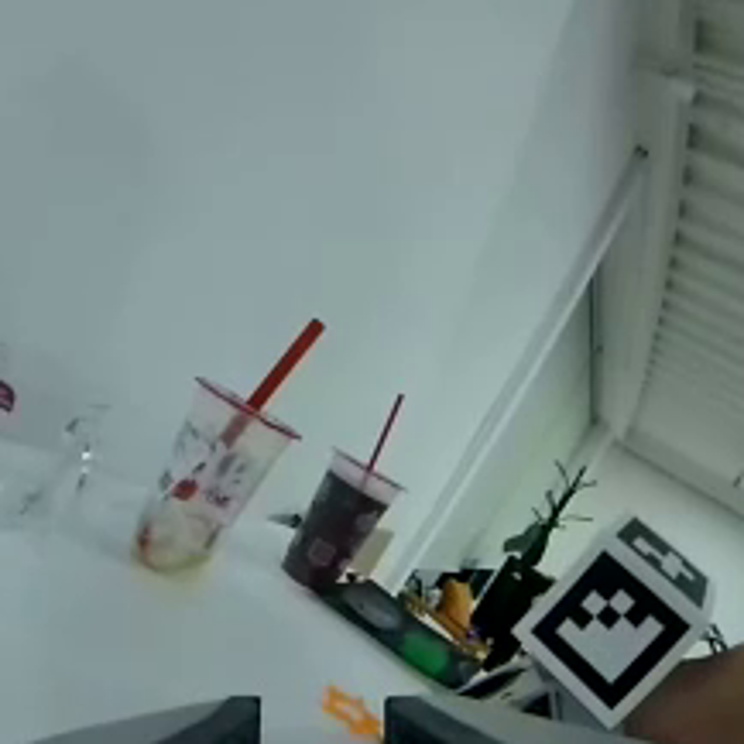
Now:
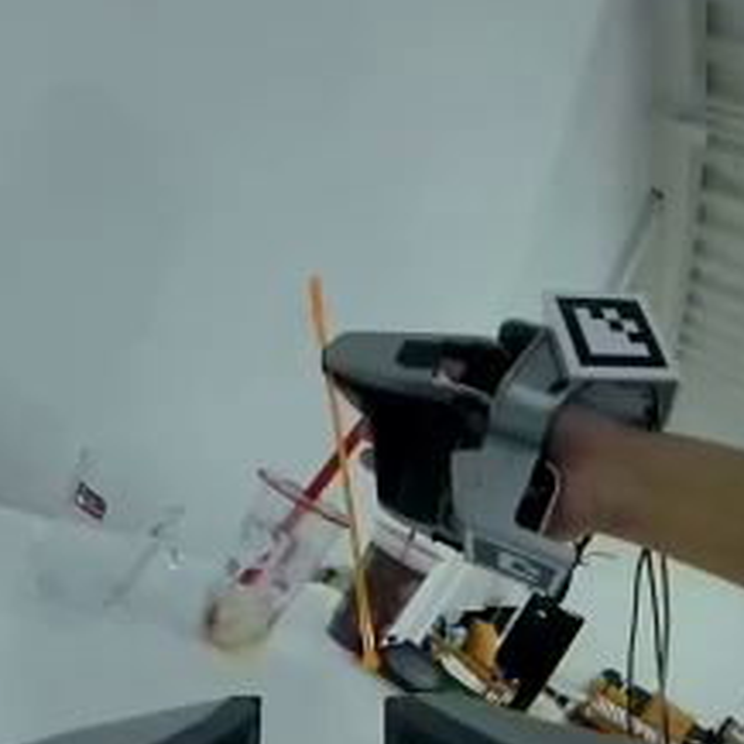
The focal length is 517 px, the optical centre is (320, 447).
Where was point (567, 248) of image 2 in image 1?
[544, 204]
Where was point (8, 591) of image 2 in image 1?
out of view
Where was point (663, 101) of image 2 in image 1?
[649, 54]
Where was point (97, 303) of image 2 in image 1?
[38, 213]
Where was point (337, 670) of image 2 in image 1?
[288, 603]
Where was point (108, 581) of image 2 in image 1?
[22, 491]
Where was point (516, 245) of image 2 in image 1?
[493, 187]
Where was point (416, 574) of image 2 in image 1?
[375, 504]
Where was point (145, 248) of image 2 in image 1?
[90, 156]
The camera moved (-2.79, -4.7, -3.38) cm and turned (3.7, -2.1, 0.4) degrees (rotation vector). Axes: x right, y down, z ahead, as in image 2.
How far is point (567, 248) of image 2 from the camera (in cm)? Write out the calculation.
Match in image 1: (544, 204)
Lens distortion: too large to triangulate
Estimated depth: about 129.5 cm
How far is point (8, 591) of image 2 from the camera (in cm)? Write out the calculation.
Match in image 1: out of view, so can't triangulate
Estimated depth: about 30.9 cm
